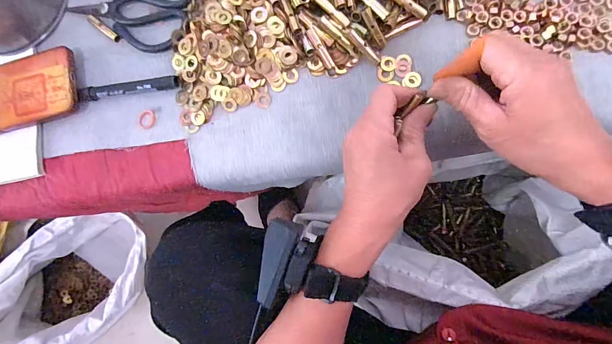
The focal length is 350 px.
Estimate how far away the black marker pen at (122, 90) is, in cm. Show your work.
Opposite edges: (77, 95), (178, 81)
Real size across the view ≈ 11.3 cm
Size in pixels = √((178 - 77)² + (95 - 81)²) = 102 px
Depth = focal length · real size / size in pixels = 350 · 11.3 / 102 = 38.8 cm
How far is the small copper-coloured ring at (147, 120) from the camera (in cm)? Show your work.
Opposite edges: (147, 110), (147, 129)
Real size across the view ≈ 2.1 cm
Size in pixels = 129 - 110 = 19 px
Depth = focal length · real size / size in pixels = 350 · 2.1 / 19 = 38.7 cm
